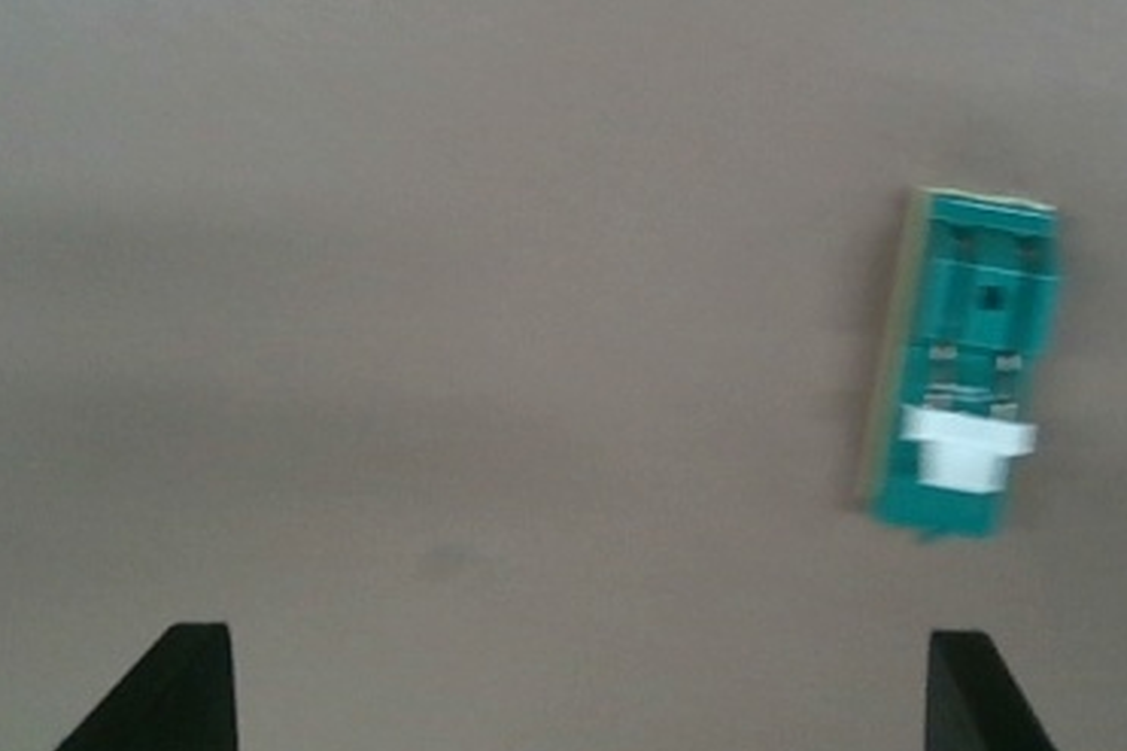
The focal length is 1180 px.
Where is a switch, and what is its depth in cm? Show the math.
Pixel: (961, 363)
Endpoints: (933, 535), (989, 196)
Span in pixels = √((989 − 933)² + (535 − 196)²) = 344 px
Physical span ≈ 12.4 cm
Distance from the camera = focal length × physical span / span in pixels = 1180 × 12.4 / 344 = 42.5 cm
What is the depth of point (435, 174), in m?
0.442
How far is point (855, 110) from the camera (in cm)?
42.9
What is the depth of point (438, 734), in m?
0.478
